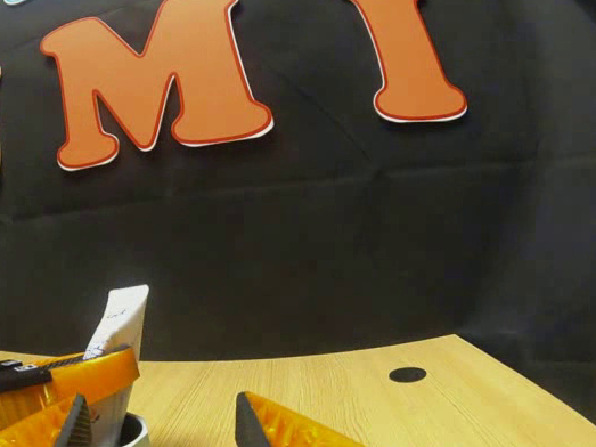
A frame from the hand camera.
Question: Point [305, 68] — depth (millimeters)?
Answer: 515 millimeters

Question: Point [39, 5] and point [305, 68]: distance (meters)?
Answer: 0.540 meters

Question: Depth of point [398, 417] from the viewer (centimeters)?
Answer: 32.7 centimeters

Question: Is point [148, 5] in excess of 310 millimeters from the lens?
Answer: Yes

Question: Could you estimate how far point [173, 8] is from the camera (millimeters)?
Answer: 485 millimeters

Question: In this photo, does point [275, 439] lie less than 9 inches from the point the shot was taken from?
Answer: Yes

